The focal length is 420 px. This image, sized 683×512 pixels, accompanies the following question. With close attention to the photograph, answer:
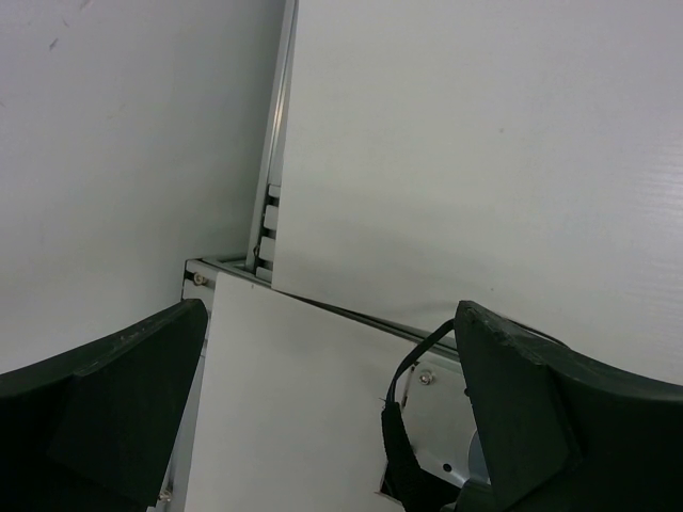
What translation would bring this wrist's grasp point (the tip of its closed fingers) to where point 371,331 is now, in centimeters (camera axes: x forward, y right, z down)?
(16.1, 2.6, 3.5)

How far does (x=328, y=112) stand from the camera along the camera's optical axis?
1.045ft

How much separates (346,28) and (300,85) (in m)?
0.054

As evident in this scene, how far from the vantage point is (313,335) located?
33.6 centimetres

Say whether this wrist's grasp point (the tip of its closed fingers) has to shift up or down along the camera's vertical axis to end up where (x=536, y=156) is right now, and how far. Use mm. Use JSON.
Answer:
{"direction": "up", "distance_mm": 81}

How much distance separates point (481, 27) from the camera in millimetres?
259

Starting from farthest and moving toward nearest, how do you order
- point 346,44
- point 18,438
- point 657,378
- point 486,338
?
point 346,44, point 657,378, point 486,338, point 18,438

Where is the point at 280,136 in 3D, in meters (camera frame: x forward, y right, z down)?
(0.375, -0.058, -0.113)

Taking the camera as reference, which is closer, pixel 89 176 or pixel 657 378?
pixel 657 378

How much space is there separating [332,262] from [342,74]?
142 millimetres

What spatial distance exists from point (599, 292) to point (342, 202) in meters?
0.182

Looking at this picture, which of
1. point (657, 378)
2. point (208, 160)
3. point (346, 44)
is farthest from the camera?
point (208, 160)

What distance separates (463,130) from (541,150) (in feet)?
0.164

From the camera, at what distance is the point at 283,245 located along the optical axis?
352mm

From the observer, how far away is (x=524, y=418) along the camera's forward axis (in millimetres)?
93

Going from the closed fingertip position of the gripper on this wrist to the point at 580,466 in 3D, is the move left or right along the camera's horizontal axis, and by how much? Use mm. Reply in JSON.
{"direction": "right", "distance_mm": 47}

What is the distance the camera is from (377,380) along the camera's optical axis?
313mm

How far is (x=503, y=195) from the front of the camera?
0.264 meters

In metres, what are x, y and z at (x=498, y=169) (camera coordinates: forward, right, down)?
(0.264, 0.098, -0.059)

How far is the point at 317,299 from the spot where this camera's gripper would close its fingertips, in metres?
0.192

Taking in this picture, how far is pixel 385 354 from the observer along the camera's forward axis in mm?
307

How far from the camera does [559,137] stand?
0.245 m

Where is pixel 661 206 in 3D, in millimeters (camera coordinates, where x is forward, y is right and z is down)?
(225, 173, -30)

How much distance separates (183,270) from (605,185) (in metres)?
0.368

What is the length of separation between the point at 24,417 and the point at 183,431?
41.0cm

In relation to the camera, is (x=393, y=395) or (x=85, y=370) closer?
(x=85, y=370)

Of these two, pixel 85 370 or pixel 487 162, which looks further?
pixel 487 162
